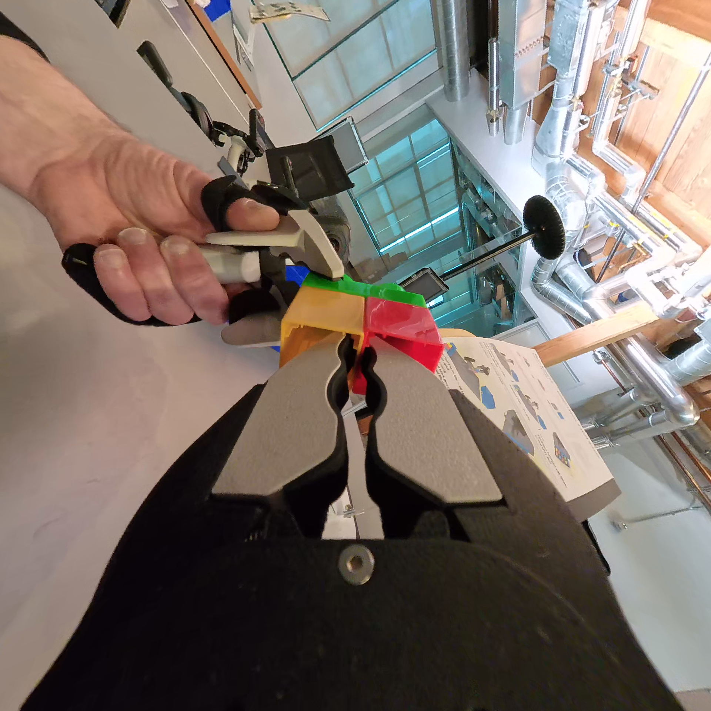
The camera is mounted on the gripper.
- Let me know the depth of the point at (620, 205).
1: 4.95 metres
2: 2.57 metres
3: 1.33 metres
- 2: 2.57 metres
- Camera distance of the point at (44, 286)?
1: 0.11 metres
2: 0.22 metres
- 2: 0.22 metres
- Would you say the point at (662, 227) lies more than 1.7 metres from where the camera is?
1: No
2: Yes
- 2: Yes
